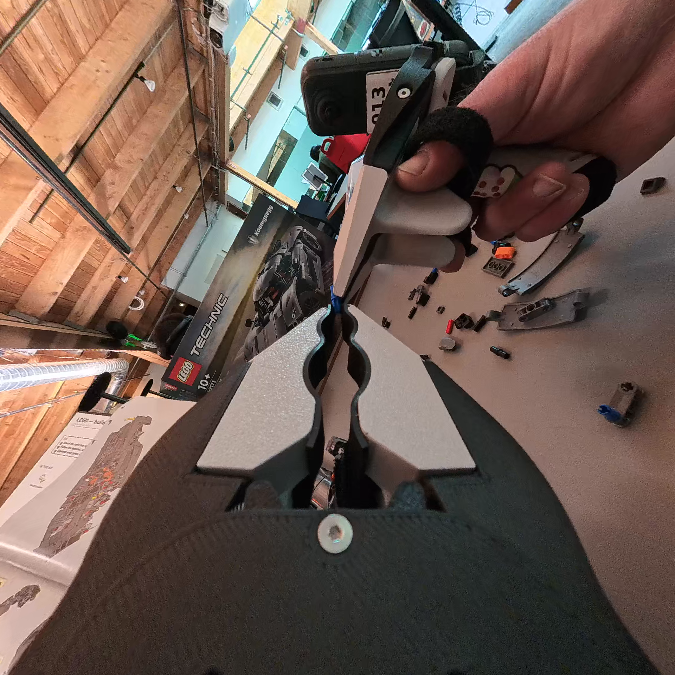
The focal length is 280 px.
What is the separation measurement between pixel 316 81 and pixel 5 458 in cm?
678.9

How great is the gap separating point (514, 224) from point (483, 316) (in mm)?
111

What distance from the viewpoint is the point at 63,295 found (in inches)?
167.63

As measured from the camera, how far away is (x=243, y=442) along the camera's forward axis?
0.069m

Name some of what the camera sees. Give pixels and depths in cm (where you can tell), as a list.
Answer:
- grey table (548, 456): 16.8 cm
- small blue pin (335, 302)

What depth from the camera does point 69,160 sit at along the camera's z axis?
3.193 meters

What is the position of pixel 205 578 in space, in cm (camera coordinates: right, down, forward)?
(-2.1, 3.7, 4.4)

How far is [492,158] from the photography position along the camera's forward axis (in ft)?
0.495

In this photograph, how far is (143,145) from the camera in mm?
4071

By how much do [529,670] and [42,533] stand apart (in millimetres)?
522

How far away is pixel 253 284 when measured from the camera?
52.8 centimetres

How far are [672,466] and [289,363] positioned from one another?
173mm

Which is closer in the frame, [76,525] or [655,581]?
[655,581]

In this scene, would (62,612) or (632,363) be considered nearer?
(62,612)

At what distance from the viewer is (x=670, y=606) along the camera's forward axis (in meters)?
0.110

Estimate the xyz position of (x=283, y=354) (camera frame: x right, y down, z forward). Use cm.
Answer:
(-1.9, 0.6, 9.9)

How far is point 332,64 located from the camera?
18.8 centimetres

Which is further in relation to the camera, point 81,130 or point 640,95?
point 81,130
